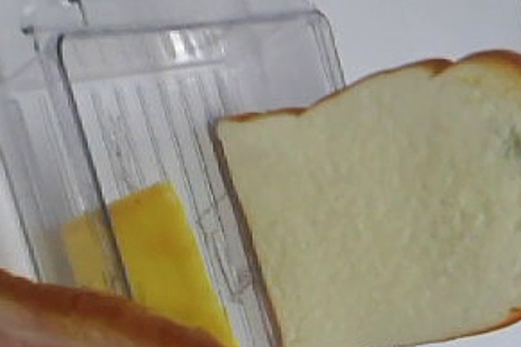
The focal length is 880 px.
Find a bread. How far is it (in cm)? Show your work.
Position in the image: (423, 206)
Edge pixels: (383, 72), (460, 334)
Apparent size = √((460 − 383)² + (334 − 72)²) = 273 px
Physical size ≈ 9.9 cm
Distance = focal length × physical size / apparent size = 880 × 9.9 / 273 = 31.9 cm
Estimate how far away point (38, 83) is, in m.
0.30
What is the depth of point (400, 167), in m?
0.32
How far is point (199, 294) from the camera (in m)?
0.24
